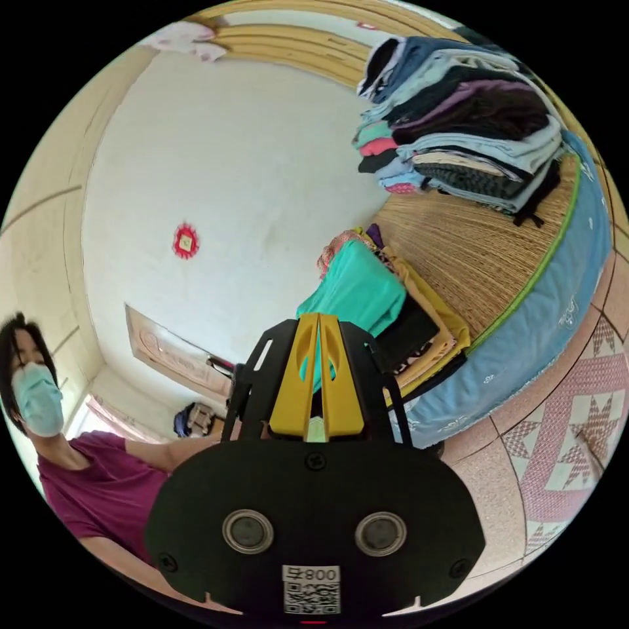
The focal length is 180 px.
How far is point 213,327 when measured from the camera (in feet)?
6.031

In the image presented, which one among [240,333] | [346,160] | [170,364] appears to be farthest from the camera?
[170,364]

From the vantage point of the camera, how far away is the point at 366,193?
1160 millimetres

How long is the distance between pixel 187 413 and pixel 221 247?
277.0 centimetres

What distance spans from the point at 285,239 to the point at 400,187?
91.5 cm

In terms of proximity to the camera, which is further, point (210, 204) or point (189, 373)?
point (189, 373)

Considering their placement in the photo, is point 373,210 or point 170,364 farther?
point 170,364

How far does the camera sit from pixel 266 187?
1.133m

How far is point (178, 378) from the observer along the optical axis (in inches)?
98.63

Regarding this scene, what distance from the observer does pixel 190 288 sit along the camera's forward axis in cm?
157.1

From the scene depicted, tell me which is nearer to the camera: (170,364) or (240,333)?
(240,333)

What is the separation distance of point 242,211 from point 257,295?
0.735 meters

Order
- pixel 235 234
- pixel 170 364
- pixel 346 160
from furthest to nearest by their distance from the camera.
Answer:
pixel 170 364 → pixel 235 234 → pixel 346 160

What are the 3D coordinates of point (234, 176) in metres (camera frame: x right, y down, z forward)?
(-0.637, -1.079, 1.064)

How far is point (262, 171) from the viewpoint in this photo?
3.492 feet

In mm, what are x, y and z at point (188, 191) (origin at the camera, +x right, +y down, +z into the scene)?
(-1082, -1056, 1077)

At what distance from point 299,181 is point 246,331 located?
147.2 cm

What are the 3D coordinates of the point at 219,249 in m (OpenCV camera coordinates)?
(-0.848, -0.591, 1.384)

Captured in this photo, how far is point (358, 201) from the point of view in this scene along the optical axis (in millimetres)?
1196

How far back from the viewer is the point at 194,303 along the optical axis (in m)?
1.668

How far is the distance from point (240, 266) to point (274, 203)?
23.88 inches

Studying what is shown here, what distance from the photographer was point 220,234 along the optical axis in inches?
51.79

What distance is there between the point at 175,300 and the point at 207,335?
0.539 metres
